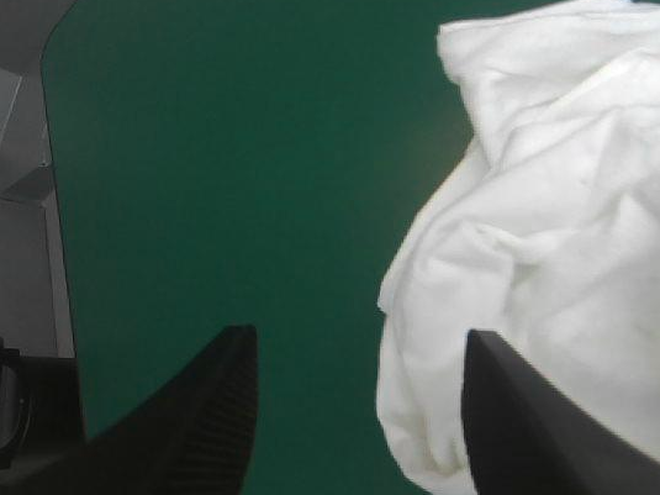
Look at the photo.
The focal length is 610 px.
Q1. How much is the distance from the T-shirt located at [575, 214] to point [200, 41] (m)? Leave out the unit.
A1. 0.278

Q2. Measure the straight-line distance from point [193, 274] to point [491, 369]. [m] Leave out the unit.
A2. 0.277

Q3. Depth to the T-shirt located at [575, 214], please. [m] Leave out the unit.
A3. 0.211

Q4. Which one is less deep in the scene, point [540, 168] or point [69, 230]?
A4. point [540, 168]

